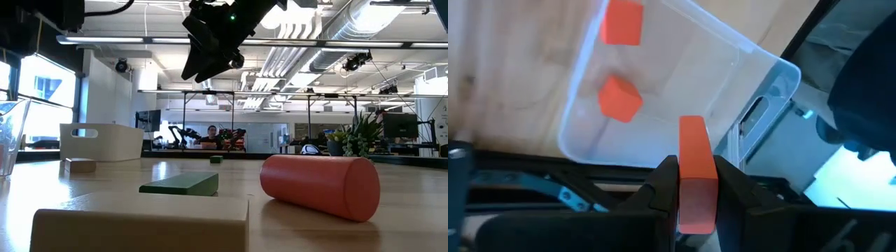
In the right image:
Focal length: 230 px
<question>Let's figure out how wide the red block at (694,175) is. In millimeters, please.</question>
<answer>14</answer>
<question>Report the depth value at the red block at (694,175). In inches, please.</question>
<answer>3.2</answer>
